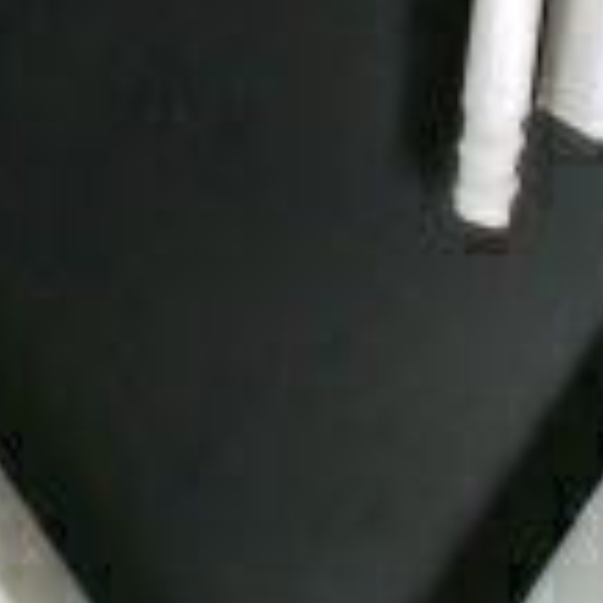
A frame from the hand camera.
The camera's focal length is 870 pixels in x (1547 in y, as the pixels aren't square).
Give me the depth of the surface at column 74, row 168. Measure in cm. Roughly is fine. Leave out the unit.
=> 22
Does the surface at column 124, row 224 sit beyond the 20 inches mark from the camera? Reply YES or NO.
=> NO
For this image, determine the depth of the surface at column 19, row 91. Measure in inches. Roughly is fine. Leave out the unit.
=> 8
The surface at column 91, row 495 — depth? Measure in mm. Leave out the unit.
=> 229
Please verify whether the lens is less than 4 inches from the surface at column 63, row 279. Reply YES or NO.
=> NO
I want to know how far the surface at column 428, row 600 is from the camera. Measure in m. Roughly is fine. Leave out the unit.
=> 0.25
